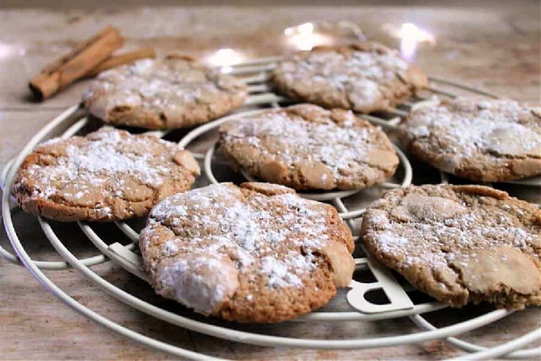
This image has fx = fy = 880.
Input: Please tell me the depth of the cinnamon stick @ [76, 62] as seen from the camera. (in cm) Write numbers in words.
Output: forty-nine centimetres
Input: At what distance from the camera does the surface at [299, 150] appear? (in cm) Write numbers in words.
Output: forty-one centimetres
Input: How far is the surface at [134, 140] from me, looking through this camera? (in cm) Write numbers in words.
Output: forty-two centimetres
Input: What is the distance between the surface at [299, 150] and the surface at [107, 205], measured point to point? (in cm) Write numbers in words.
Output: nine centimetres
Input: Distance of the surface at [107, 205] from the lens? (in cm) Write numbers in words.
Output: thirty-eight centimetres
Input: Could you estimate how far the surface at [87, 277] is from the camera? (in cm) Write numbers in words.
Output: thirty-six centimetres
